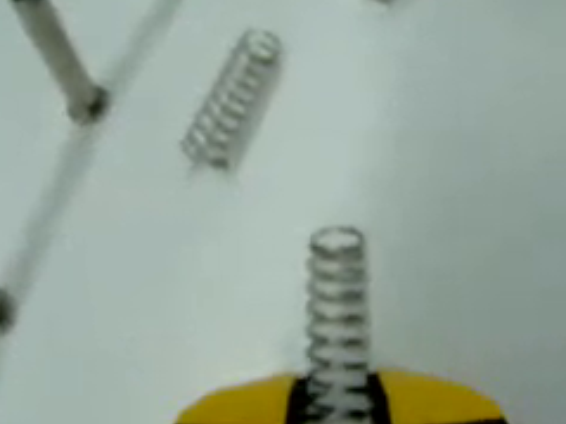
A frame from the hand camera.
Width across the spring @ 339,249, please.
0.016 meters
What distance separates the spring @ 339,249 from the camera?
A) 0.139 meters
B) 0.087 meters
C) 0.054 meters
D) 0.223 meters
A)
